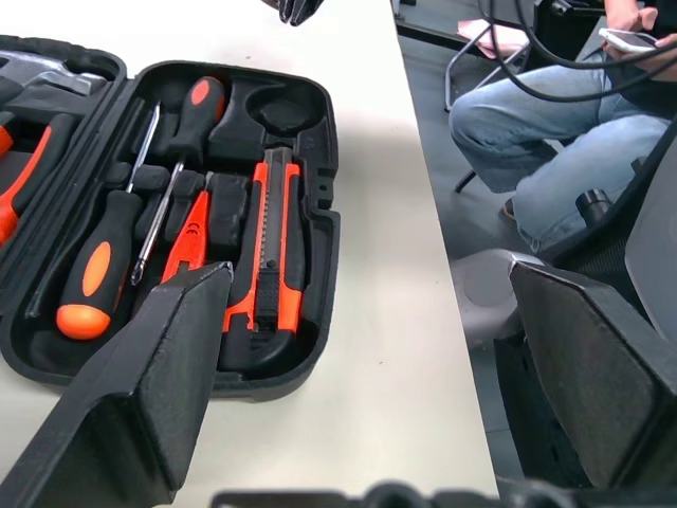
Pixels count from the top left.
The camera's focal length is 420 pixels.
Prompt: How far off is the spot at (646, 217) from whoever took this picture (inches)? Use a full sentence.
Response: The spot at (646, 217) appears at a camera distance of 10.3 inches.

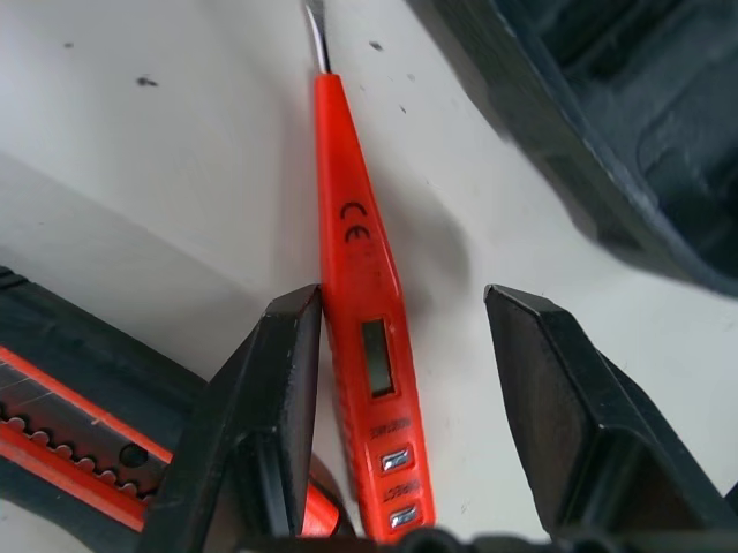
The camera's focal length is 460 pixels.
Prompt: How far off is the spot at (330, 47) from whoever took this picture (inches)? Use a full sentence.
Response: The spot at (330, 47) appears at a camera distance of 3.7 inches.

